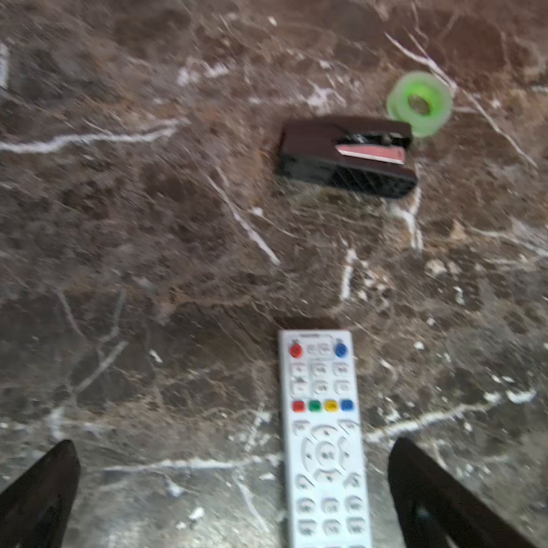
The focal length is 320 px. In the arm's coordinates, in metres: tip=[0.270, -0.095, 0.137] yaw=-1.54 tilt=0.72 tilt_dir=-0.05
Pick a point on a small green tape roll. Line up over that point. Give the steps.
Small green tape roll: at (421, 105)
Spot straight below the gripper: (213, 403)
Gap right in the image ≈ 0.175 m
Gap up in the image ≈ 0.225 m
Image right, in the arm's axes = (cos(yaw), sin(yaw)) = (cos(-1.54), sin(-1.54)) = (0.031, -1.000)
Image up, in the arm's axes = (-sin(yaw), cos(yaw)) = (1.000, 0.031)
Move = gap right × image right + gap up × image up = 0.175 × (0.031, -1.000) + 0.225 × (1.000, 0.031) = (0.230, -0.168) m
New position = tip + move = (0.270, -0.095) + (0.230, -0.168) = (0.500, -0.263) m
Distance to move = √(0.230² + (-0.168)²) = 0.285 m
Already lined up (within 0.02 m)? 0.285 ≥ 0.02, so no
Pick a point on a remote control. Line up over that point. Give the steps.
Remote control: at (330, 539)
Spot straight below the gripper: (213, 403)
Gap right in the image ≈ 0.071 m
Gap up in the image ≈ -0.070 m
Image right, in the arm's axes = (cos(yaw), sin(yaw)) = (cos(-1.54), sin(-1.54)) = (0.031, -1.000)
Image up, in the arm's axes = (-sin(yaw), cos(yaw)) = (1.000, 0.031)
Move = gap right × image right + gap up × image up = 0.071 × (0.031, -1.000) + (-0.070) × (1.000, 0.031) = (-0.068, -0.073) m
New position = tip + move = (0.270, -0.095) + (-0.068, -0.073) = (0.202, -0.168) m
Distance to move = √((-0.068)² + (-0.073)²) = 0.100 m
Already lined up (within 0.02 m)? 0.100 ≥ 0.02, so no
